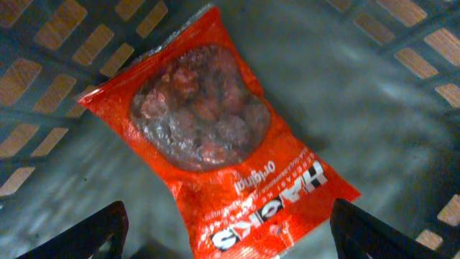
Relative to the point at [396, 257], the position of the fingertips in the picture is higher.
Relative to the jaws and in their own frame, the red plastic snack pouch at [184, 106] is 3.0 centimetres left, 1.7 centimetres up and 7.6 centimetres forward.
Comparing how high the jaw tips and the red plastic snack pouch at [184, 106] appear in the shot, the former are lower.
